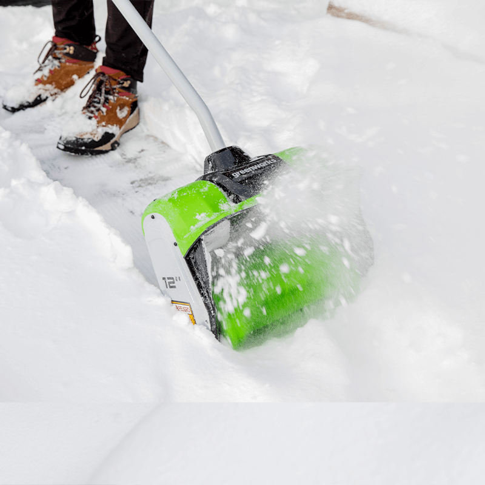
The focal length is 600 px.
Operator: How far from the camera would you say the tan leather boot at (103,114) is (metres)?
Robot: 1.56 m
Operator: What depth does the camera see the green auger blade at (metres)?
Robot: 1.10 m
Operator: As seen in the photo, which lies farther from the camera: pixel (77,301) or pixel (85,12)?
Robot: pixel (85,12)
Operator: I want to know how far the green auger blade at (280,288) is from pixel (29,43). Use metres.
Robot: 1.31 m
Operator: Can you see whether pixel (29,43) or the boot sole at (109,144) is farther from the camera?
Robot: pixel (29,43)
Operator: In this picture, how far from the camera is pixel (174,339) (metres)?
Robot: 1.07 m
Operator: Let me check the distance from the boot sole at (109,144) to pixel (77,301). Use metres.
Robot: 0.59 m
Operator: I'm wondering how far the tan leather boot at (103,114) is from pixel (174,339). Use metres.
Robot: 0.75 m
